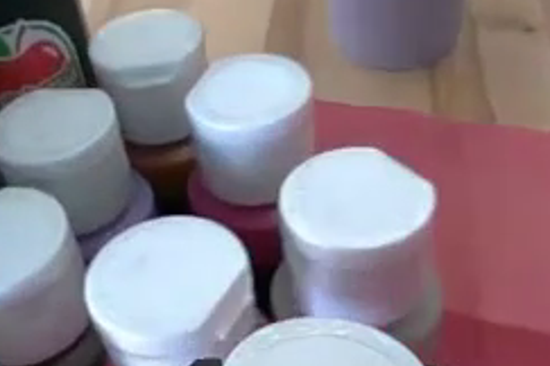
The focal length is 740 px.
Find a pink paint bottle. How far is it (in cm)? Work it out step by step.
Pixel: (250, 100)
Opposite edges: (248, 55), (254, 274)
Apparent size = sqrt((254 - 248)**2 + (274 - 55)**2) = 219 px
Physical size ~ 4.7 cm
Distance from the camera = focal length * physical size / apparent size = 740 * 4.7 / 219 = 15.9 cm
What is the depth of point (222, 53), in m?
0.351
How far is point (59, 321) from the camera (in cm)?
12.9
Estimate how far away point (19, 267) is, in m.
0.123
